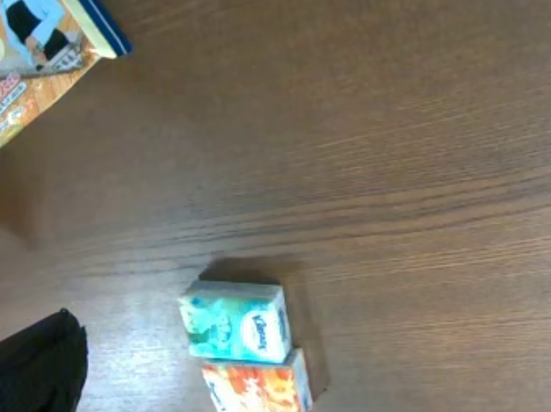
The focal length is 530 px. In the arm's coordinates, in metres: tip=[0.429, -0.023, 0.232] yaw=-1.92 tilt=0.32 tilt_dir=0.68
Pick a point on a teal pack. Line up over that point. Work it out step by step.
Teal pack: pixel (234, 313)
Where the gripper would land: (447, 107)
Error right in the image ≈ -0.135 m
Error up in the image ≈ -0.149 m
Image right, in the arm's axes = (cos(yaw), sin(yaw)) = (cos(-1.92), sin(-1.92)) = (-0.342, -0.940)
Image up, in the arm's axes = (-sin(yaw), cos(yaw)) = (0.940, -0.342)
Move = error right · image right + error up · image up = -0.135 · (-0.342, -0.940) + (-0.149) · (0.940, -0.342) = (-0.094, 0.178) m
New position = tip + move = (0.429, -0.023) + (-0.094, 0.178) = (0.335, 0.155) m
Distance to move = √((-0.094)² + 0.178²) = 0.201 m
Already lined up (within 0.02 m)? 0.201 ≥ 0.02, so no
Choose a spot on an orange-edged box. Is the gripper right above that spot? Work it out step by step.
Orange-edged box: pixel (260, 393)
Where the gripper would land: (447, 107)
Error right in the image ≈ -0.118 m
Error up in the image ≈ -0.213 m
Image right, in the arm's axes = (cos(yaw), sin(yaw)) = (cos(-1.92), sin(-1.92)) = (-0.342, -0.940)
Image up, in the arm's axes = (-sin(yaw), cos(yaw)) = (0.940, -0.342)
Move = error right · image right + error up · image up = -0.118 · (-0.342, -0.940) + (-0.213) · (0.940, -0.342) = (-0.160, 0.184) m
New position = tip + move = (0.429, -0.023) + (-0.160, 0.184) = (0.269, 0.161) m
Distance to move = √((-0.160)² + 0.184²) = 0.244 m
Lined up (within 0.02 m)? 0.244 ≥ 0.02, so no
